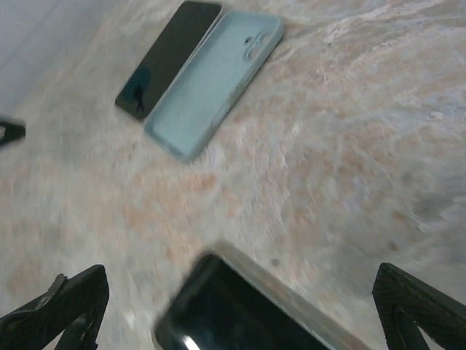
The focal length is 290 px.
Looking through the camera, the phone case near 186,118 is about 0.263 m away.
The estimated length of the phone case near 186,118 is 0.152 m.
